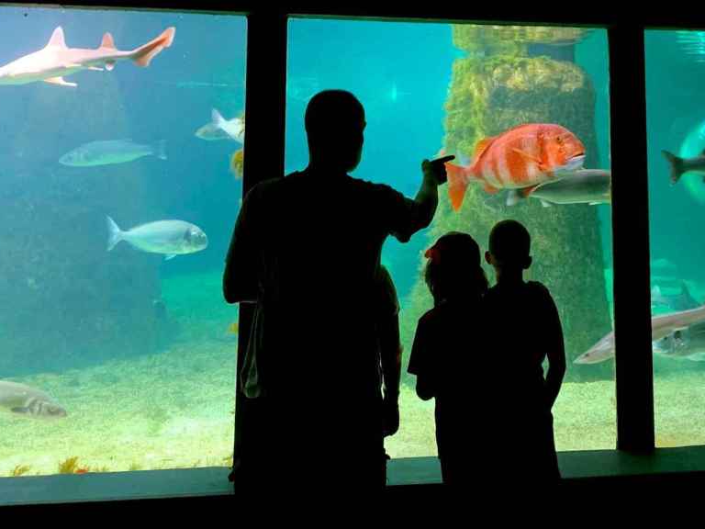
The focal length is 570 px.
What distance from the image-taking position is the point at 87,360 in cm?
1487

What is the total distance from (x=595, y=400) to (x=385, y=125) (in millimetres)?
69466

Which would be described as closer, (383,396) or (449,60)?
(383,396)

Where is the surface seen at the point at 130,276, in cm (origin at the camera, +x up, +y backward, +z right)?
(-33, -1574, -584)

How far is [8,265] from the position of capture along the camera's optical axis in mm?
13717

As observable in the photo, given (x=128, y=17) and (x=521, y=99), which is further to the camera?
(x=128, y=17)

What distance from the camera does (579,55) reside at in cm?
2345

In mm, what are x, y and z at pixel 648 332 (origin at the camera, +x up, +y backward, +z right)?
(-382, -3131, 1675)

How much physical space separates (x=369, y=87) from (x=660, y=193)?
26180mm

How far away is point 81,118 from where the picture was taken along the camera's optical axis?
1826cm

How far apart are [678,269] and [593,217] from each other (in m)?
26.4

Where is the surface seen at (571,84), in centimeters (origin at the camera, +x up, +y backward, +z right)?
(270, -838, 328)

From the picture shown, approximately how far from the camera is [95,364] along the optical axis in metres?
14.6

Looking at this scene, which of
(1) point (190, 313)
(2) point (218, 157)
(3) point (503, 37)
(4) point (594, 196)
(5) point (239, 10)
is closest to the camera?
(5) point (239, 10)

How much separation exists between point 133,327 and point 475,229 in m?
10.7

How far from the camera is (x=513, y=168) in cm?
269

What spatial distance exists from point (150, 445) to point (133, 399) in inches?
185

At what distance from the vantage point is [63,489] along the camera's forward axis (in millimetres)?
2770

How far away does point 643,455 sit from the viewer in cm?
304

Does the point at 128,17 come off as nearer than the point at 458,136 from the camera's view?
No

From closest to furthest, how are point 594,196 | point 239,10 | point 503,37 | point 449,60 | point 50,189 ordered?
point 239,10 < point 594,196 < point 503,37 < point 50,189 < point 449,60

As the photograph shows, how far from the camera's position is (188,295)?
89.7ft

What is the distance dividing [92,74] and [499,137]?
22.0 meters
